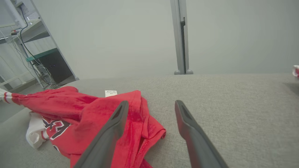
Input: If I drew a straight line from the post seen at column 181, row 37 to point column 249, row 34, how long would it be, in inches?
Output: Just about 11.5 in.
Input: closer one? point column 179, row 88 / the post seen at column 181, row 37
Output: point column 179, row 88
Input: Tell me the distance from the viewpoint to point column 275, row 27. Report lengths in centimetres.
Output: Its depth is about 41.9 cm.
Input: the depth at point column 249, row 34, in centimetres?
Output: 46.6 cm.
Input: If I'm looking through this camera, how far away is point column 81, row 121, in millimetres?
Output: About 155 mm from the camera.
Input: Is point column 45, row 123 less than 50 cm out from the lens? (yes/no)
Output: Yes
